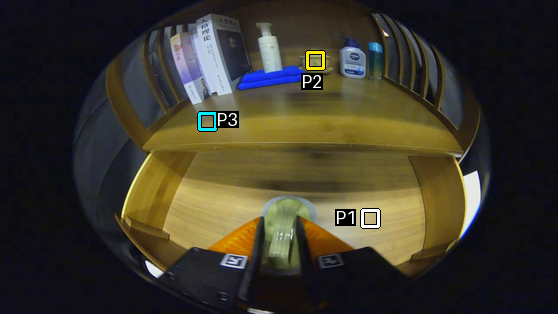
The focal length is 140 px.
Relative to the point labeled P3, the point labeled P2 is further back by 5 cm.
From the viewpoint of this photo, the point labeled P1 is 16 cm away.
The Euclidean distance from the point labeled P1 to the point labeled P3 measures 28 cm.
